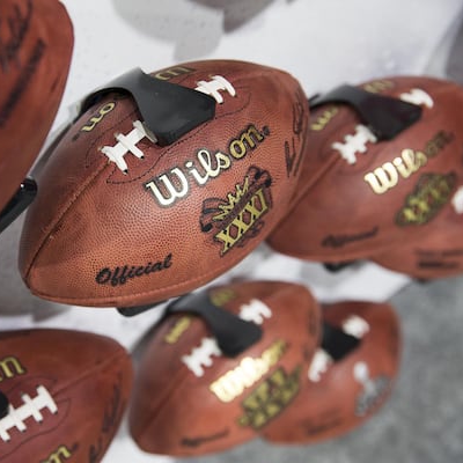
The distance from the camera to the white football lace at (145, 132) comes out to 78.2 cm.
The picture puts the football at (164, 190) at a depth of 77.7 cm.
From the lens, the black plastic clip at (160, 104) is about 77.5 cm away.
